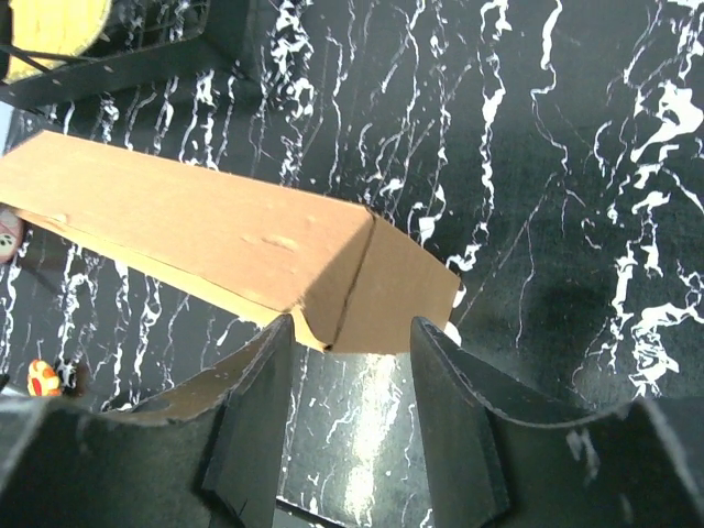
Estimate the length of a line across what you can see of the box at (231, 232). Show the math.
True size ≈ 30.4 cm
Edges: (22, 145), (445, 322)
Size in the image = √((445 − 22)² + (322 − 145)²) = 459 px
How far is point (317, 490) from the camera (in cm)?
36.4
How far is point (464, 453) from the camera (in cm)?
7.5
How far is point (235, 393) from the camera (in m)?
0.081
